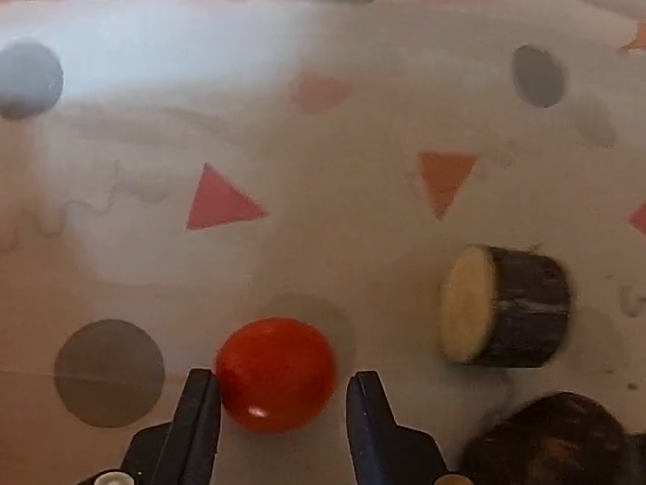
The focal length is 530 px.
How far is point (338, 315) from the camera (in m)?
0.15
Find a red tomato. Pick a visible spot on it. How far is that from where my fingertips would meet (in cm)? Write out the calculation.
Where the fingertips would meet: pixel (279, 382), depth ~ 13.1 cm
Red tomato: pixel (277, 370), depth ~ 12.3 cm
Ahead = object depth - fingertip depth = 12.3 - 13.1 = -0.8 cm
Right of the fingertips ~ 0.0 cm
Down from the fingertips ~ -0.5 cm
Distance = sqrt(ahead**2 + right**2 + down**2) = sqrt((-0.8)**2 + 0.0**2 + (-0.5)**2) = 0.9 cm
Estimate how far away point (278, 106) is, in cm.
19.1
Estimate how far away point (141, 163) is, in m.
0.17
